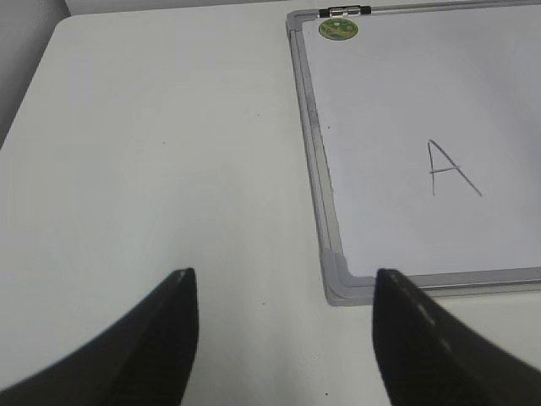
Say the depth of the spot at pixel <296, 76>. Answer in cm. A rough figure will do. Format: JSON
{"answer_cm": 54}

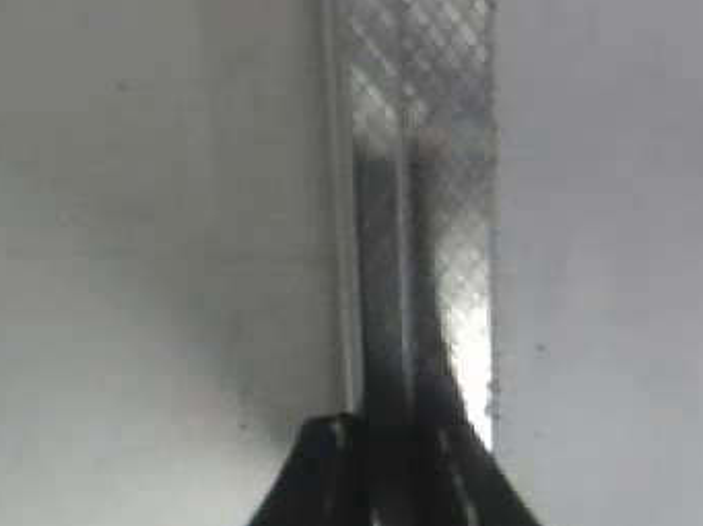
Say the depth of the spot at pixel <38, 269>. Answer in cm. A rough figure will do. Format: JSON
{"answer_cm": 11}

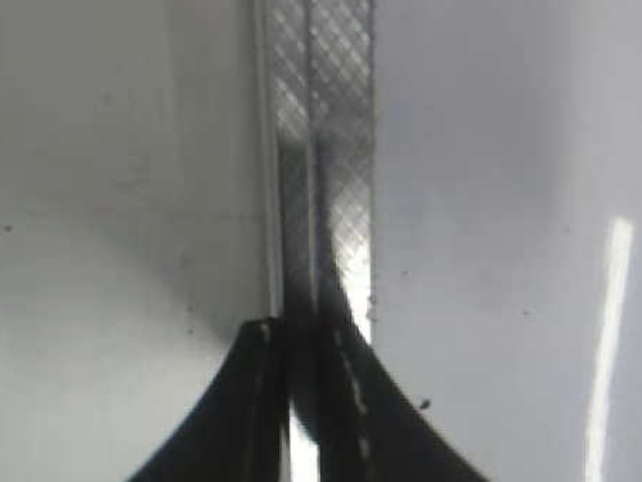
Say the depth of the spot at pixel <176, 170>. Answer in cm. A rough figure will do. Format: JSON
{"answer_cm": 11}

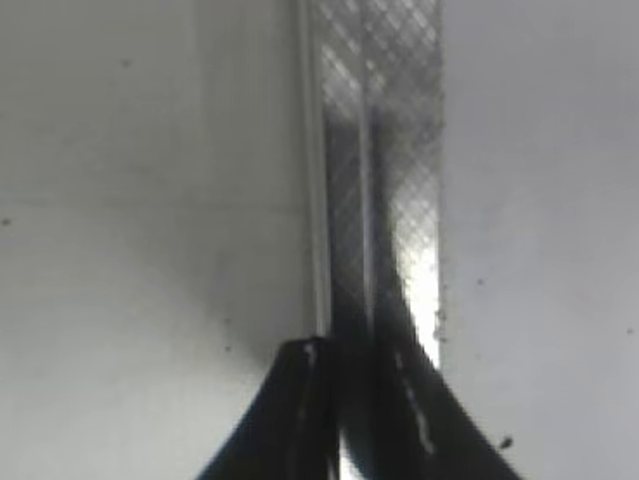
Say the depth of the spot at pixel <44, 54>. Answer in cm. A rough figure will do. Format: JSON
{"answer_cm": 11}

